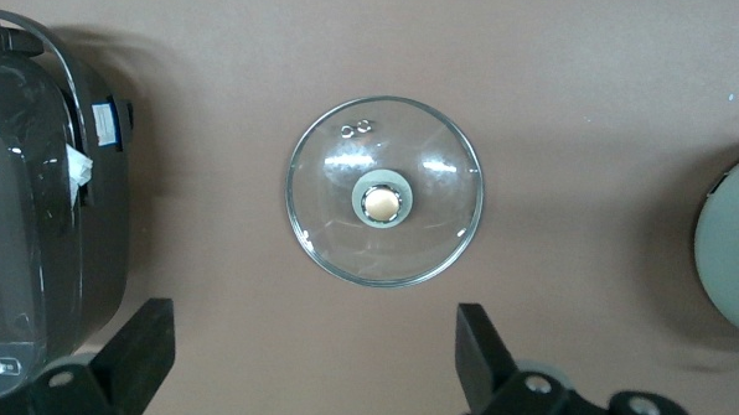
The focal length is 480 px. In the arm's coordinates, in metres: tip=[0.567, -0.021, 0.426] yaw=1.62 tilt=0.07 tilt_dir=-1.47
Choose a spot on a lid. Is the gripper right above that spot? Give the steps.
Lid: pixel (384, 176)
Going straight down, the gripper lands at: (362, 166)
Offset right in the picture: about 0.028 m
Offset up in the picture: about -0.007 m
Picture right, in the arm's axes = (cos(yaw), sin(yaw)) = (cos(1.62), sin(1.62)) = (-0.049, 0.999)
Picture up, in the arm's axes = (-sin(yaw), cos(yaw)) = (-0.999, -0.049)
Move = offset right * picture right + offset up * picture up = 0.028 * (-0.049, 0.999) + (-0.007) * (-0.999, -0.049) = (0.006, 0.028) m
Goal = tip + move = (0.567, -0.021) + (0.006, 0.028) = (0.573, 0.007) m
Length of the move = sqrt(0.006^2 + 0.028^2) = 0.029 m
Lined up (within 0.02 m)? 0.029 >= 0.02, so no
